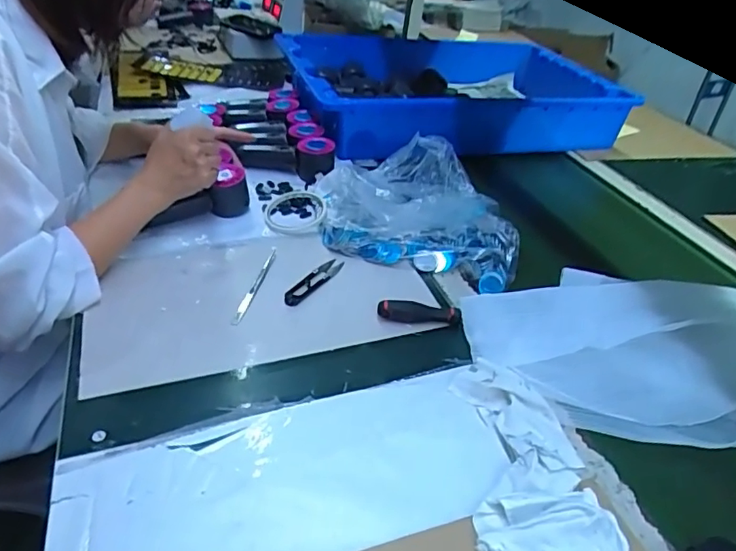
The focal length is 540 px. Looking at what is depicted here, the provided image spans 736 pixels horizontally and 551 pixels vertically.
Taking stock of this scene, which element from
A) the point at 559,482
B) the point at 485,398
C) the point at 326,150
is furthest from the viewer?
the point at 326,150

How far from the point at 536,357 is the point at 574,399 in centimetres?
5.2

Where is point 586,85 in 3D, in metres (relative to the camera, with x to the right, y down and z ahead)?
(0.464, -0.405, 1.152)

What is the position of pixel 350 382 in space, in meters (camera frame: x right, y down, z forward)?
(-0.017, 0.104, 0.526)

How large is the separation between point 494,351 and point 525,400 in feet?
0.235

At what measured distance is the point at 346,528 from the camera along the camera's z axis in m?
0.404

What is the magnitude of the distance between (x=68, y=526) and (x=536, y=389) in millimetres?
405

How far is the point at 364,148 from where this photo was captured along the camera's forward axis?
94.0 cm

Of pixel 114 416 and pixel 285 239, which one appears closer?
pixel 114 416

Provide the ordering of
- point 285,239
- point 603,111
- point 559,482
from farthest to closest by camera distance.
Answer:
point 603,111, point 285,239, point 559,482

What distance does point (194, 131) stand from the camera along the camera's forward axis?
649 millimetres

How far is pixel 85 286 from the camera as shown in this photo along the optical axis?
1.866ft

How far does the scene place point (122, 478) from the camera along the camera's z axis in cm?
42.5

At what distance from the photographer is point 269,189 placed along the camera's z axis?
815 mm

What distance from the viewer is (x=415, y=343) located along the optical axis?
57.8 centimetres

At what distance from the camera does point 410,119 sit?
87.1 cm

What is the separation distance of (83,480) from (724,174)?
1.254 metres

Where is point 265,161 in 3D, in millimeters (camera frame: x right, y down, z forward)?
(-162, -181, 862)

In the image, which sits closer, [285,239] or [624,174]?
[285,239]

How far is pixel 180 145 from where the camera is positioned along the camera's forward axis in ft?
2.090

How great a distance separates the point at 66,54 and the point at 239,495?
482 millimetres

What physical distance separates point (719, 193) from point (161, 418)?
1171mm

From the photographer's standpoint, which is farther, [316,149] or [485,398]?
[316,149]
